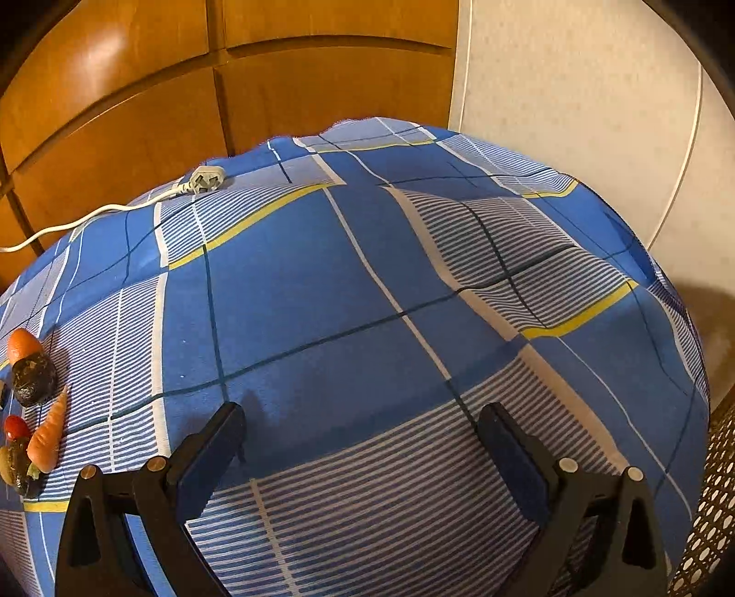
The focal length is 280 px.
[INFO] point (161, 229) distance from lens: 0.178 m.
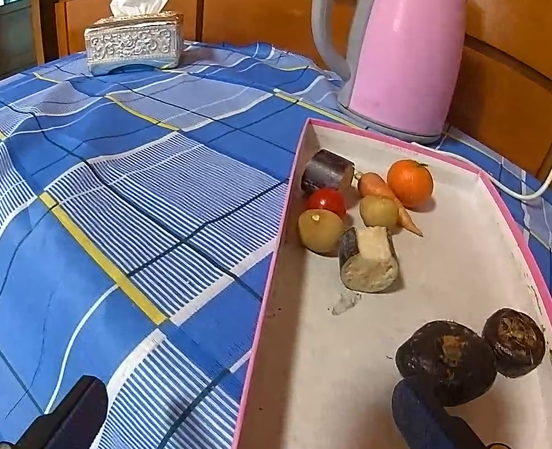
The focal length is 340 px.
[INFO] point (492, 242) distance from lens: 0.252 m.
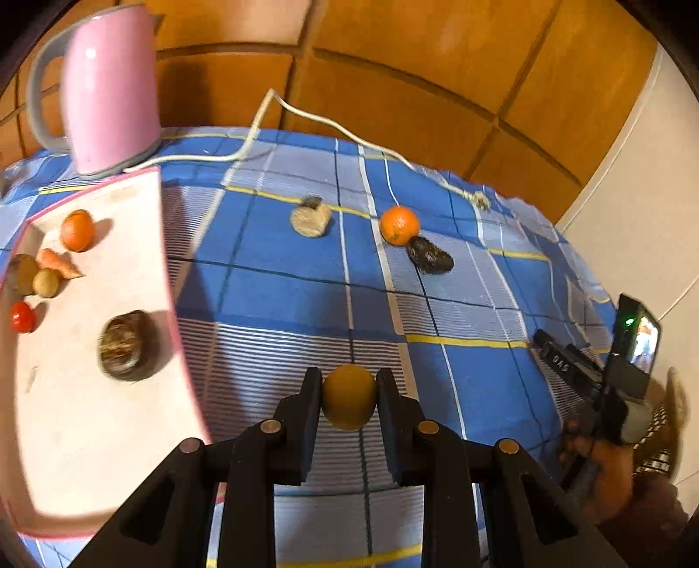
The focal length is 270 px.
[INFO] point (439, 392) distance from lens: 0.184 m.
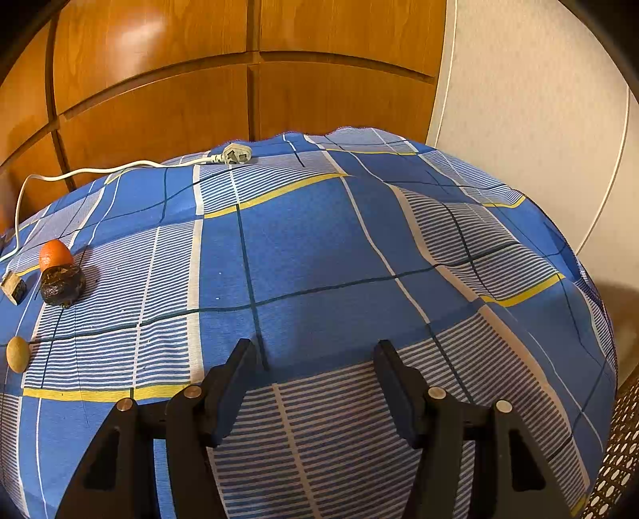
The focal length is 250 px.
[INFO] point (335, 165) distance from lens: 0.291 m.
